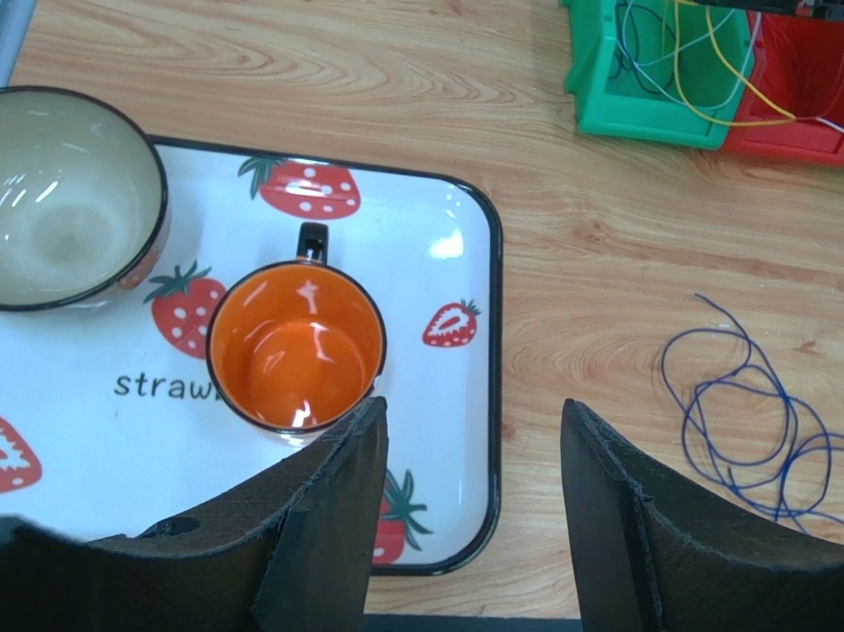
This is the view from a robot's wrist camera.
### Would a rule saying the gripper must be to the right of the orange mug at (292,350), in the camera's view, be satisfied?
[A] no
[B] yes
[B] yes

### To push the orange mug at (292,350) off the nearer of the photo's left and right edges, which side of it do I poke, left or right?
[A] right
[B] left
[A] right

